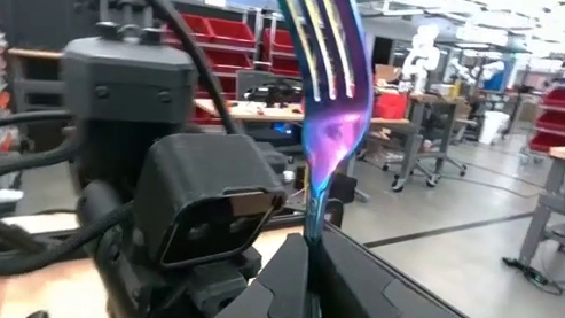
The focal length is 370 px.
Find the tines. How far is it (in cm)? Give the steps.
Pixel: (318, 38)
Edges: (294, 44), (360, 25)
Size in pixels = sqrt((360 - 294)^2 + (44 - 25)^2) = 69 px
Real size: about 1.9 cm
Distance = focal length * real size / size in pixels = 370 * 1.9 / 69 = 10.2 cm
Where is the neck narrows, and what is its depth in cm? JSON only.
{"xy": [315, 210], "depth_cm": 10.5}
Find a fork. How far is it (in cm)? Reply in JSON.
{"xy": [326, 114], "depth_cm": 11.0}
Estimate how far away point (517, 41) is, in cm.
473.4
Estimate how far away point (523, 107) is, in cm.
477.1
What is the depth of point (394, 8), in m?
5.235
